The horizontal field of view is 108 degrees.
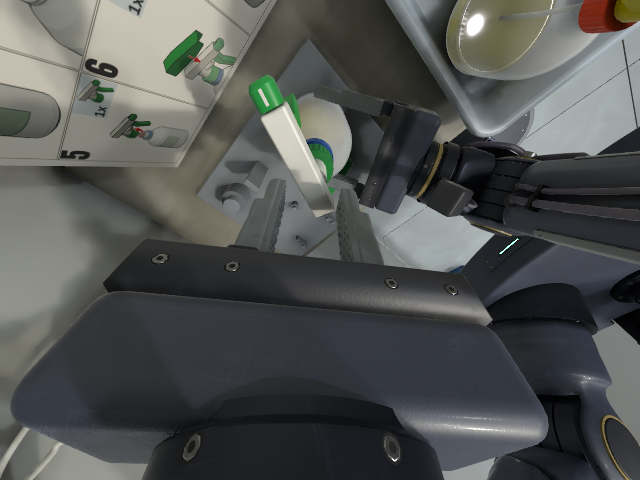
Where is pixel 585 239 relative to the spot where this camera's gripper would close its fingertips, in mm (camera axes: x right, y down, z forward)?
(190, 30, 0)

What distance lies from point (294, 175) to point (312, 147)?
0.05 meters

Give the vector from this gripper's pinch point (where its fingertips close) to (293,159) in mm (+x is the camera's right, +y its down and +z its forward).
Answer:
(-12, -23, -9)

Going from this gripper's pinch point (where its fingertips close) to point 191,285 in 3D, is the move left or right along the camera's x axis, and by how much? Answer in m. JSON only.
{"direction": "left", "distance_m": 0.029}

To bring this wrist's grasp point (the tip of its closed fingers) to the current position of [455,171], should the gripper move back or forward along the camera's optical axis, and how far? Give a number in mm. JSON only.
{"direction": "forward", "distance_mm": 75}

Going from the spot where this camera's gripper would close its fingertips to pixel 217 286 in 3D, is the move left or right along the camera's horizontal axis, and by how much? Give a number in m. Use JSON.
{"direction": "left", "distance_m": 0.023}

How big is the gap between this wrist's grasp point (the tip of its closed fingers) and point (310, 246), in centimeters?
30.2

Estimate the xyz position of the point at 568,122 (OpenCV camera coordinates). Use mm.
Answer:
(1133, -536, 1057)

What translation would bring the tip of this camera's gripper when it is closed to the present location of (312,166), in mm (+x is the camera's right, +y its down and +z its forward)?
(0, -19, -6)

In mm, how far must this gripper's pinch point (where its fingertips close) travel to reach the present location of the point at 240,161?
242

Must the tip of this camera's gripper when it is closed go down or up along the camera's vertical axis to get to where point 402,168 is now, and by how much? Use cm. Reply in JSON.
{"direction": "up", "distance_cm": 4.7}

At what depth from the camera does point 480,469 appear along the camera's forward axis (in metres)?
0.74

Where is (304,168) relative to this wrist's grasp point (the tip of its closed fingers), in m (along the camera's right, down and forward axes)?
(-0.005, -0.018, -0.005)

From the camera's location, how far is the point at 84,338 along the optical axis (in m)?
0.05

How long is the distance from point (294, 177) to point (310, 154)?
0.02 metres

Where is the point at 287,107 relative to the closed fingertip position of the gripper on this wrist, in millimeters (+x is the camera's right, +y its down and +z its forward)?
(-14, -49, -22)

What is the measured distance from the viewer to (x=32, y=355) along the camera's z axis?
9.60 inches

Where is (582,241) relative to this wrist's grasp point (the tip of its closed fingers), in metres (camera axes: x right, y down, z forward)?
(0.190, 0.031, 0.002)

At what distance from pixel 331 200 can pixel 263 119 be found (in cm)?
7.1

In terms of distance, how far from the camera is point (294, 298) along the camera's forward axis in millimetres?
65
